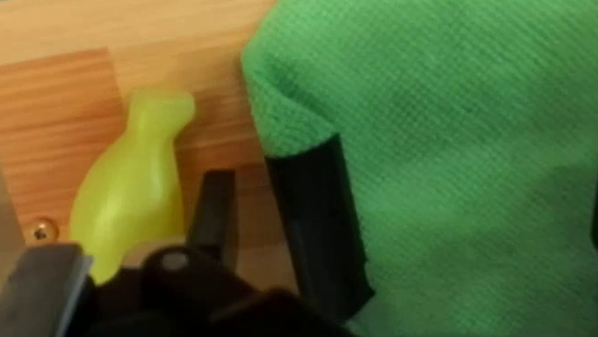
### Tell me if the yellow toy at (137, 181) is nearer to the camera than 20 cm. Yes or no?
yes

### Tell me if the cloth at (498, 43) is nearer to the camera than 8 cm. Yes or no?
no

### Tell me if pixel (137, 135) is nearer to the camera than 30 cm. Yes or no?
yes

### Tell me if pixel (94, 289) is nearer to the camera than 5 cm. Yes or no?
no

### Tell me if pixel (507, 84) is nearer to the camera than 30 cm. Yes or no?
yes

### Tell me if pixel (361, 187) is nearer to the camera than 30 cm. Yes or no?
yes

